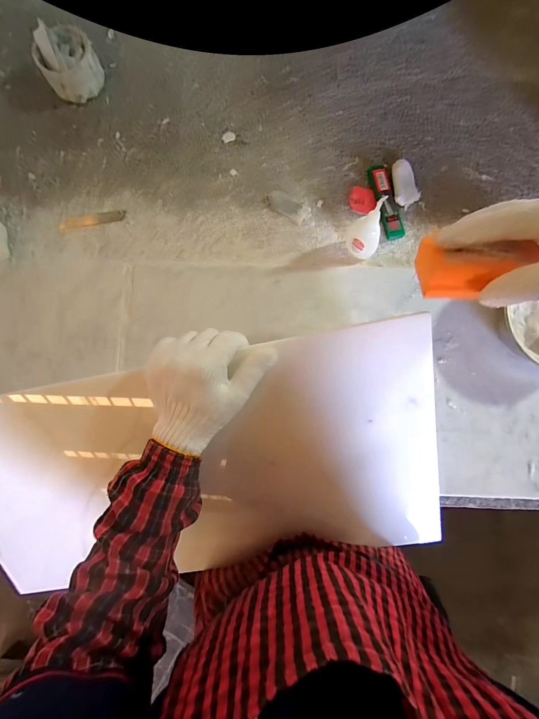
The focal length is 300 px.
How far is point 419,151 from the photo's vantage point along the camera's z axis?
0.456 metres

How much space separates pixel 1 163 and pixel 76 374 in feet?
1.176

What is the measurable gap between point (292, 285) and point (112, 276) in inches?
10.11

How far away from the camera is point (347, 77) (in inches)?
18.79

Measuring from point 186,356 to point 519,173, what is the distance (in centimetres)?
56.3

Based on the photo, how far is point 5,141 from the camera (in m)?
0.466

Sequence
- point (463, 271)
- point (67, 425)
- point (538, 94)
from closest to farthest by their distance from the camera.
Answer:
point (463, 271), point (67, 425), point (538, 94)

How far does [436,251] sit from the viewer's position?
0.852 ft

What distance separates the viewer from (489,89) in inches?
18.58

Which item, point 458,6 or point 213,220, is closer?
point 213,220

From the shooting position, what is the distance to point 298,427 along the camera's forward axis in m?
0.346

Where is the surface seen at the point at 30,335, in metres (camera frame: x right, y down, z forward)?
(-0.342, -0.035, 0.423)

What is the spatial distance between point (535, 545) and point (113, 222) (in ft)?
6.108

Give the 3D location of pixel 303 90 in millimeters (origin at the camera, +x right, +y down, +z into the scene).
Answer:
(54, -430, 473)

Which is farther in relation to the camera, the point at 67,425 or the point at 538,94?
the point at 538,94

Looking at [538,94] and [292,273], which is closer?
[292,273]

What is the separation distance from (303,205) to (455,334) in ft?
0.931

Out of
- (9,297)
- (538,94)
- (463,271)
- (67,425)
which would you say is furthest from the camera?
(538,94)

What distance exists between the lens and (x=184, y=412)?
0.288 m

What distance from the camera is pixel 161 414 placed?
0.307 metres

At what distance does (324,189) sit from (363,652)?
506 millimetres

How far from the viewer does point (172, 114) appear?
1.542ft

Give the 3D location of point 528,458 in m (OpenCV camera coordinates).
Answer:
(0.331, 0.127, 0.377)
